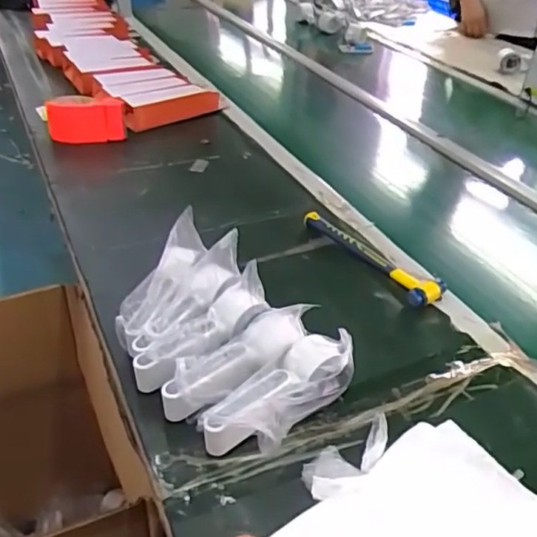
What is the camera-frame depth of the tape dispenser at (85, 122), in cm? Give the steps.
Opposite edges: (46, 120), (123, 117)
Real size across the line of sight ≈ 14.7 cm
Apparent size = √((123 - 46)² + (120 - 117)²) = 77 px
Focal length ≈ 570 px
Distance from the camera = focal length × real size / apparent size = 570 × 14.7 / 77 = 108.8 cm
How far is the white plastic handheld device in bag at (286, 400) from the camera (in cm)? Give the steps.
Opposite edges: (208, 453), (352, 342)
Real size across the line of sight ≈ 18.2 cm
Apparent size = √((352 - 208)² + (453 - 342)²) = 182 px
Distance from the camera = focal length × real size / apparent size = 570 × 18.2 / 182 = 57.0 cm
